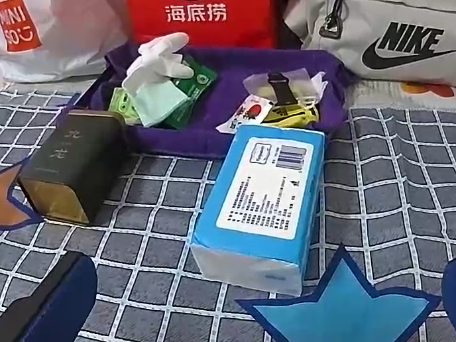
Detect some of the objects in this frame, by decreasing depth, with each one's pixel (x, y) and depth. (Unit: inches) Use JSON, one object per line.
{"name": "green packet", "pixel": [203, 77], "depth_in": 22.3}
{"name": "white glove", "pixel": [158, 60], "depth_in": 20.3}
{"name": "green packet", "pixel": [120, 103], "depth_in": 19.7}
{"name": "yellow packet", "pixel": [295, 115], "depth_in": 18.5}
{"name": "purple tray", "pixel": [200, 138], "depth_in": 17.5}
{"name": "dark green box", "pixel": [68, 178], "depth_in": 14.0}
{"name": "blue tissue pack", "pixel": [253, 230], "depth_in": 12.5}

